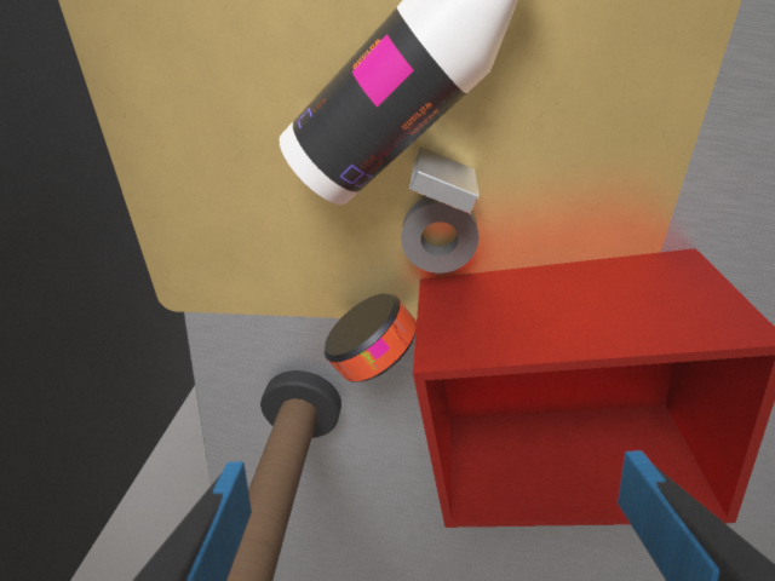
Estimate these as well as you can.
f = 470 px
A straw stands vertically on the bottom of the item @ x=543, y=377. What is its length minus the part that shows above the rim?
about 12 cm
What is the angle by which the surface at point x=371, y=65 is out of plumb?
about 51°
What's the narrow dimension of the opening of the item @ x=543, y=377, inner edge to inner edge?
about 17 cm
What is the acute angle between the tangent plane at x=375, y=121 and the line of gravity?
about 83°
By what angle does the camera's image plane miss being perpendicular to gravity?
about 32°
